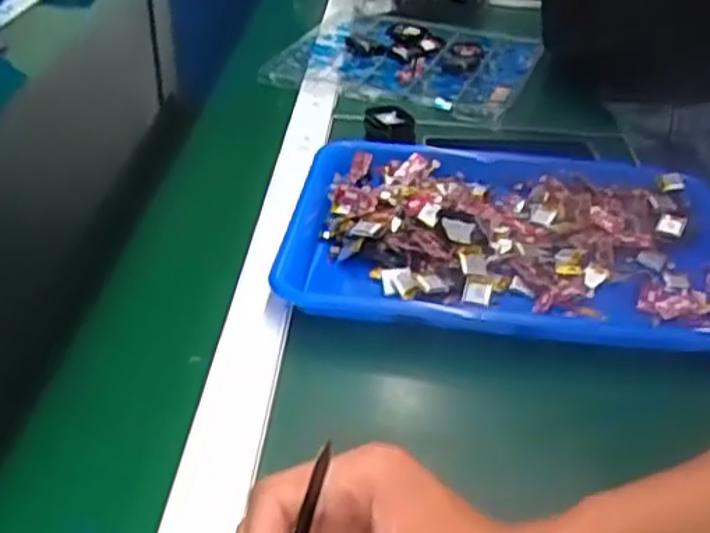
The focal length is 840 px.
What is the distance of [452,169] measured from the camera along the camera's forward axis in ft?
2.33

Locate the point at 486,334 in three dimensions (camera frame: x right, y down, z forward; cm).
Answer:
(8.7, 4.5, 55.1)

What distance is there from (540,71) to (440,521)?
2.285 feet

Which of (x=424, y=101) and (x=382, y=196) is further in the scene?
(x=424, y=101)

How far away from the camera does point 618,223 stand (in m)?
0.64

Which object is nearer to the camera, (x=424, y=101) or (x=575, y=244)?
(x=575, y=244)

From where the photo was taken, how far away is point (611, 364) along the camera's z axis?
575 millimetres

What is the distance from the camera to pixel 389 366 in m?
0.56

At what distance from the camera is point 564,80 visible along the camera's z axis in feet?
2.98

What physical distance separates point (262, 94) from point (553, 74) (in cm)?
32.2

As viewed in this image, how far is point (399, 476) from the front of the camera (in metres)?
0.33

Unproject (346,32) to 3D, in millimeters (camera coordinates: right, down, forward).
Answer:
(-10, -296, 1060)

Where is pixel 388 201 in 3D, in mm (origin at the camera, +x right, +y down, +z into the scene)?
(26, -51, 653)

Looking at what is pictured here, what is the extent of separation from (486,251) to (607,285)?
0.289 feet

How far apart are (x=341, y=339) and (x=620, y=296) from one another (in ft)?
0.65

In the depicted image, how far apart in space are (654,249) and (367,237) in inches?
8.49

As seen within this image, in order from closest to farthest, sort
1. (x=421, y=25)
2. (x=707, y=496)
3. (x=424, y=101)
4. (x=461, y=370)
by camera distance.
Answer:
(x=707, y=496) → (x=461, y=370) → (x=424, y=101) → (x=421, y=25)

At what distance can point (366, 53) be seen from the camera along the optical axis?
100.0 centimetres

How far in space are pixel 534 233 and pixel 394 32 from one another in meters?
0.49

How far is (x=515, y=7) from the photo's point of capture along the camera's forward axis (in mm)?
1227

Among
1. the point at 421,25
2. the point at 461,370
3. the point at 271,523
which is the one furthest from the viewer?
the point at 421,25

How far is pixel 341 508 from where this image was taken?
327mm

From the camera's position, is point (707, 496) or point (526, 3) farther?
point (526, 3)
